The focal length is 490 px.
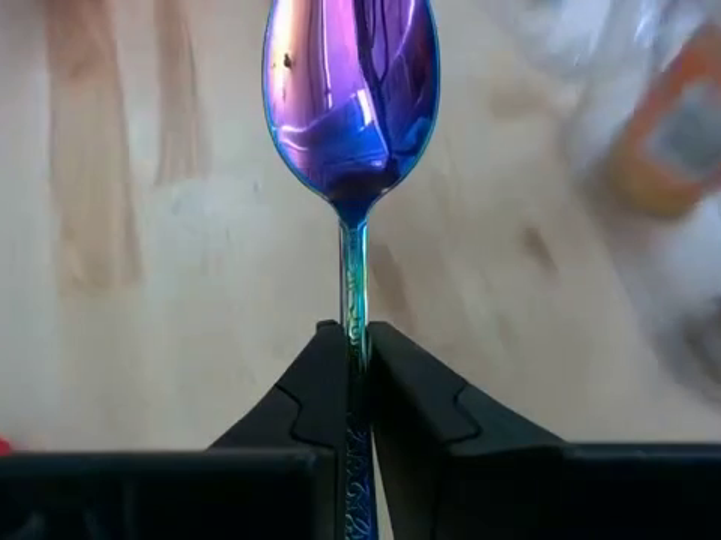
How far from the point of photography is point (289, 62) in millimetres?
113

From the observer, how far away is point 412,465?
7.9cm

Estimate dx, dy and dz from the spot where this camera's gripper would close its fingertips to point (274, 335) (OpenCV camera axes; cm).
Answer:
(-3.8, 1.0, 9.5)

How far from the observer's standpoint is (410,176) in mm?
236

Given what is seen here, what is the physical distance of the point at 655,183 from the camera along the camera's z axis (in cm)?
20.8

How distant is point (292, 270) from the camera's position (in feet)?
0.710

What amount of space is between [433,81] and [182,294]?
14.7cm

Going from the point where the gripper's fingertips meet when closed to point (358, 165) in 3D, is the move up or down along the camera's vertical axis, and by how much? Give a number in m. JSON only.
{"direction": "up", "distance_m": 0.042}

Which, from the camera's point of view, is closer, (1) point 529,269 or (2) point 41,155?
(1) point 529,269

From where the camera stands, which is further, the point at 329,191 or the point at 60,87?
the point at 60,87

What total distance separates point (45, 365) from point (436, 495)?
0.645 ft

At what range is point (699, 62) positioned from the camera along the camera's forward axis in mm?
171

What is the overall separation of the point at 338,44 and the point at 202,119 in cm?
16.6

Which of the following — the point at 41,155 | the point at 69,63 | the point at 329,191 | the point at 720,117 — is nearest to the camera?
the point at 329,191

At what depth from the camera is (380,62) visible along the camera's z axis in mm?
112

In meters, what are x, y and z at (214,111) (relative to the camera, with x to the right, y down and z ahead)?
(-0.079, -0.085, 0.255)

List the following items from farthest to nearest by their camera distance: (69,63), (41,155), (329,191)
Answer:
(69,63), (41,155), (329,191)

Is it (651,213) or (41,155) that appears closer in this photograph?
(651,213)

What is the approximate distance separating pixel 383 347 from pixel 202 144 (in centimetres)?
19.2

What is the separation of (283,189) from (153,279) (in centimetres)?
7.4

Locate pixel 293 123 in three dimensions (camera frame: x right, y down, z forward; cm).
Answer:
(-1.6, -3.5, 11.6)

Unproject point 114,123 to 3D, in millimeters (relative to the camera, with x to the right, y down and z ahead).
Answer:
(-134, -80, 254)

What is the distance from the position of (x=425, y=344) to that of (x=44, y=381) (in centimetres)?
16.2

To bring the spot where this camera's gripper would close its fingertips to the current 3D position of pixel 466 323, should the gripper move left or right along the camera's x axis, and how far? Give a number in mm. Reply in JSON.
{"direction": "right", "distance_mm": 42}

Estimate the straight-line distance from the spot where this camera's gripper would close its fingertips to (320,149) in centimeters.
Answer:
4.8

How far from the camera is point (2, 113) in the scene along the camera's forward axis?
26.0 centimetres

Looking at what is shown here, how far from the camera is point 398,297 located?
0.210 metres
